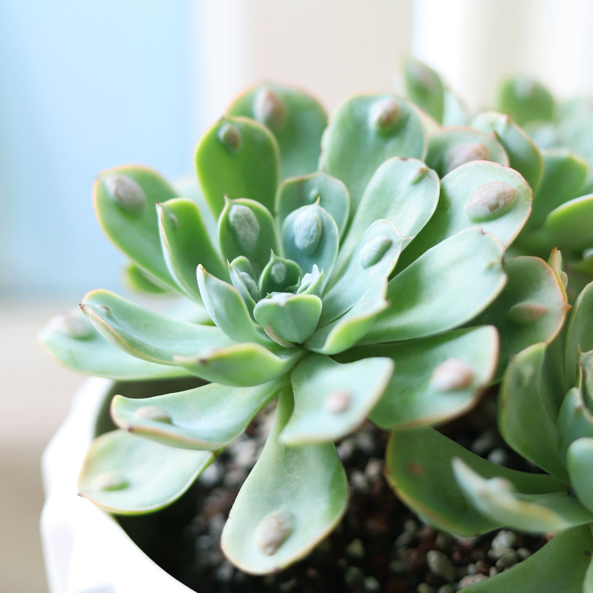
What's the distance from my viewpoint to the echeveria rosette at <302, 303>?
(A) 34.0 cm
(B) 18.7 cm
B
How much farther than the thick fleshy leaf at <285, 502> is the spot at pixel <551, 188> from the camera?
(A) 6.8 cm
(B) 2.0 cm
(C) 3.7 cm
C
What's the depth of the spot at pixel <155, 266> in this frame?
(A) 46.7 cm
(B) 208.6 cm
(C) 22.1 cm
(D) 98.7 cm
C
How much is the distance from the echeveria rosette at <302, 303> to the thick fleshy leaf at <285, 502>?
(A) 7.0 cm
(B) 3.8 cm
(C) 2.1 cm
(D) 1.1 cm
B
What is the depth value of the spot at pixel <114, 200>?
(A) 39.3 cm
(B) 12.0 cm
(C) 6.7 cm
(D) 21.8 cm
D
